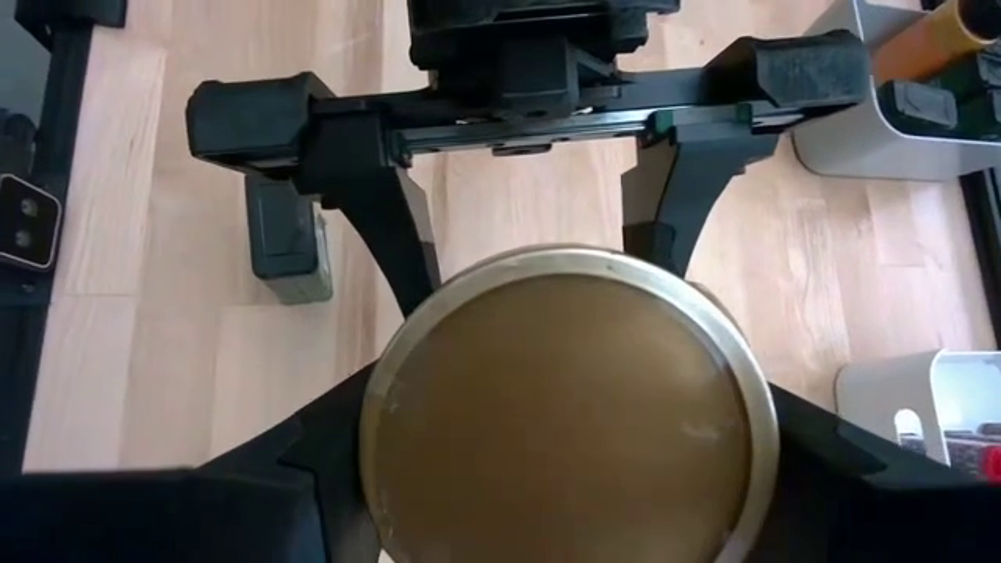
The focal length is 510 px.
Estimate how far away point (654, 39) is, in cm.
43.2
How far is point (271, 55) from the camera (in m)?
0.35
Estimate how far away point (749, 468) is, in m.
0.07
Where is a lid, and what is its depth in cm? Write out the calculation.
Position in the image: (571, 435)
Endpoints: (363, 407), (769, 403)
Span in the image = sqrt((769 - 363)^2 + (407 - 403)^2) = 406 px
True span: about 5.8 cm
Depth = focal length * true span / span in the image = 510 * 5.8 / 406 = 7.3 cm
